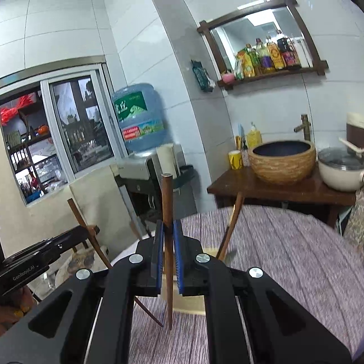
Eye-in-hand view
**Question:** What is the depth value of the dark side table @ (279,190) (cm)?
**Answer:** approximately 69.1 cm

**Question:** How far is the surface at (135,171) from me, looking through this camera (cm)?
**Answer:** approximately 91.9 cm

**Question:** please estimate depth for the dispenser @ (136,167)
Give it in cm.
**Answer:** approximately 90.3 cm

**Question:** Camera-wise, the pale holder @ (189,302) or the wall shelf @ (274,75), which is closer?
**Answer:** the pale holder

**Question:** Checking: how far is the woven basin @ (283,162) from my camera right now (cm)?
**Answer:** approximately 64.6 cm

**Question:** Estimate the camera's range to the surface at (241,184). Give it in cm.
**Answer:** approximately 86.5 cm

